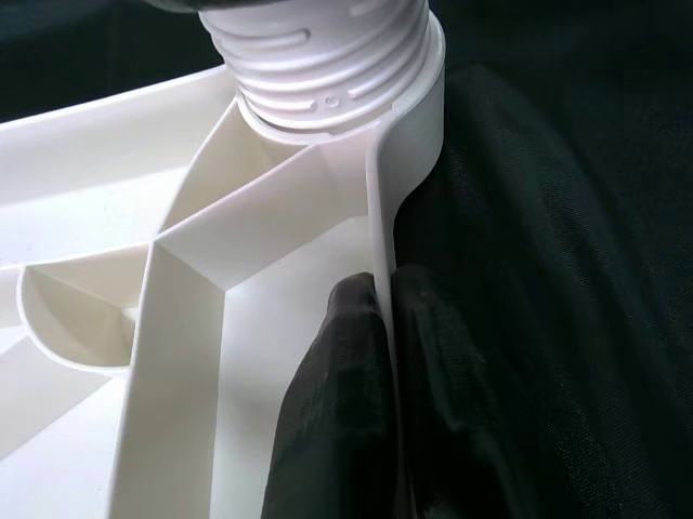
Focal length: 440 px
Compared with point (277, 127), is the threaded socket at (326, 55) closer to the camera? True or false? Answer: true
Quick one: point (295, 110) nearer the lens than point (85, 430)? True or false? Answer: true
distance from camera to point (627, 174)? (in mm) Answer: 119 millimetres
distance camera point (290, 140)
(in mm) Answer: 111 millimetres
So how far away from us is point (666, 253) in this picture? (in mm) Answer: 107 millimetres
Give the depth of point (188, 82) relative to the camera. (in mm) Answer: 141 millimetres
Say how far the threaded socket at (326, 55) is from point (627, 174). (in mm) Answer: 88 millimetres
